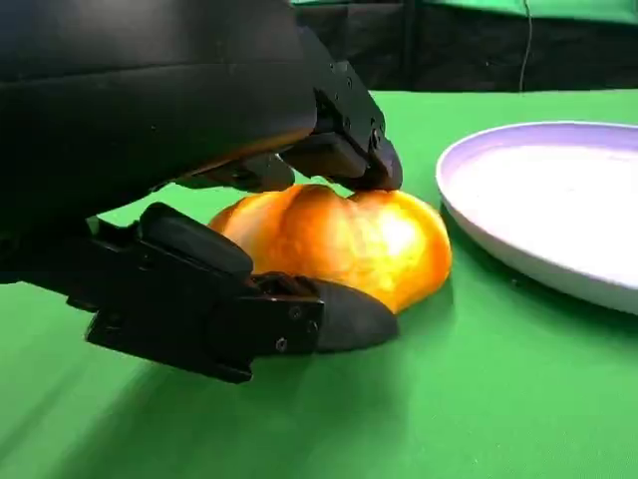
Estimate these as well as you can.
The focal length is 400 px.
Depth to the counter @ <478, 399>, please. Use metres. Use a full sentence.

The distance from the camera to the counter @ <478, 399> is 0.13 metres.

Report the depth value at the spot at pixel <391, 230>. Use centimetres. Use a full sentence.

The spot at pixel <391, 230> has a depth from the camera of 14 centimetres.

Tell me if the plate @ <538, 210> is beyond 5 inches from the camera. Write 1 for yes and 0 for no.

1

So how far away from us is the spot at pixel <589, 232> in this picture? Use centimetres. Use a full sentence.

Along the camera's viewing axis, the spot at pixel <589, 232> is 21 centimetres out.

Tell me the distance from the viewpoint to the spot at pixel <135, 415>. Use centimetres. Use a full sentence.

In camera coordinates, the spot at pixel <135, 415> has a depth of 13 centimetres.

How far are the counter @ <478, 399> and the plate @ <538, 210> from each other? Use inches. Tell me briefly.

Straight-line distance, the counter @ <478, 399> to the plate @ <538, 210>: 6 inches.

